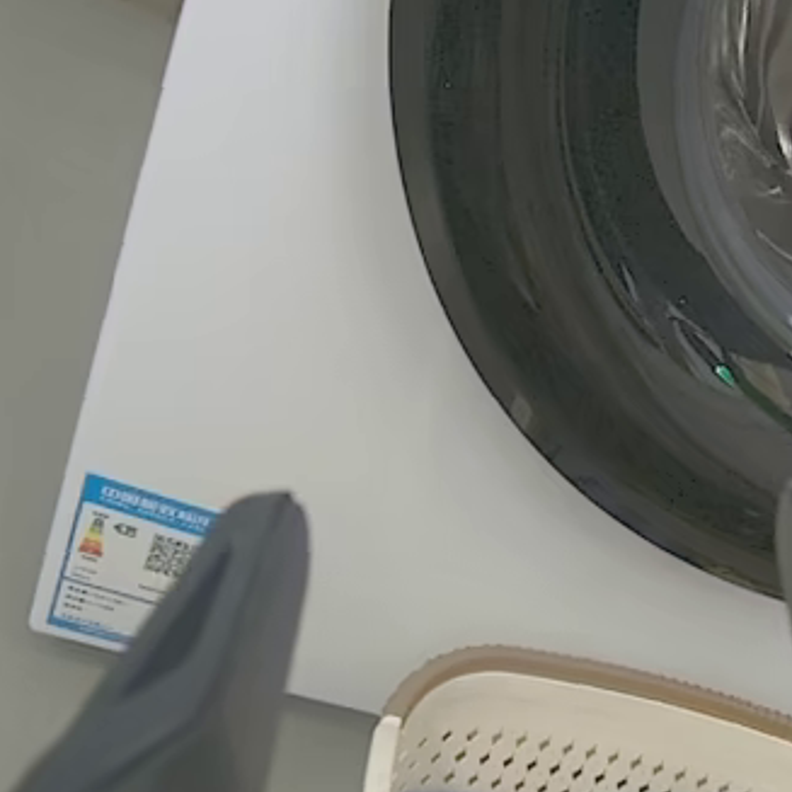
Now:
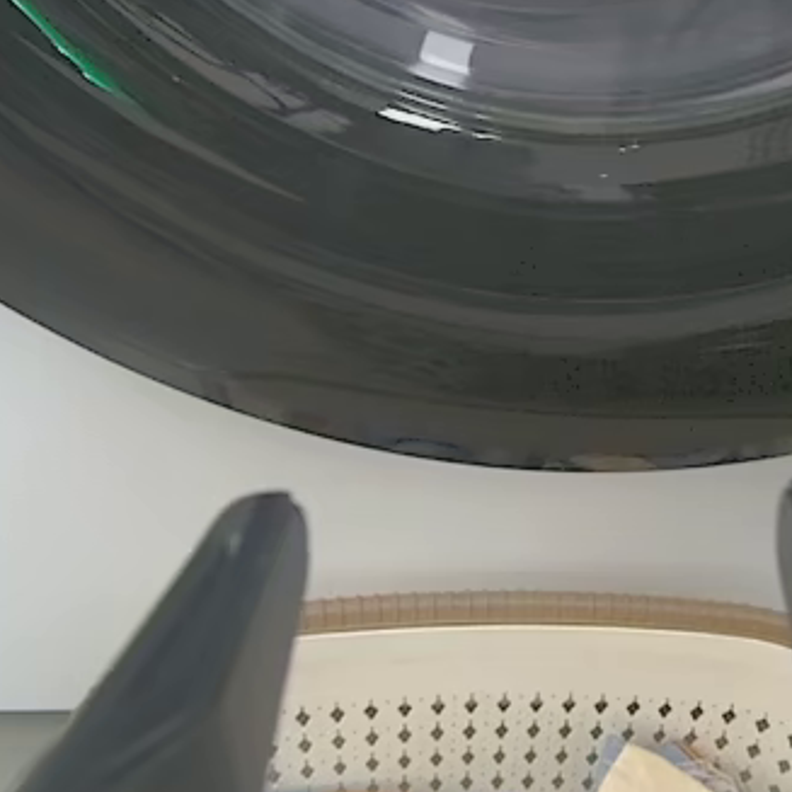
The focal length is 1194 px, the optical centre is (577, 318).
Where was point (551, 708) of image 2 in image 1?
[665, 774]
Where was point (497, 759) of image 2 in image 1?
out of view
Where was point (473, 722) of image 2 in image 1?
[606, 772]
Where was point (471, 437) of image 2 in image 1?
[730, 565]
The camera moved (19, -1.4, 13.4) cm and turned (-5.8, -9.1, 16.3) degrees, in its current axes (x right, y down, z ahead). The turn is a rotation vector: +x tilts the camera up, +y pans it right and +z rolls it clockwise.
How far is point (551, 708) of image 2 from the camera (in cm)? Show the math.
In image 1: (665, 774)
Lens distortion: small
With the camera's turn undone = (665, 774) rotated by (5.8, 9.1, -16.3) degrees = (960, 585)
Disparity in x = 960 - 551 = 409 px
Pixels from centre = 960 - 577 = 383 px
Depth = (focal length * move right - pixels from centre * move ahead) / disparity = (1194 * 19 - 383 * 13.4) / 409 = (22686 - 5132.2) / 409 = 17553.8 / 409 = 42.9 cm
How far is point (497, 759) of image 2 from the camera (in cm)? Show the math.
In image 1: out of view, so can't triangulate
Depth: about 43.8 cm
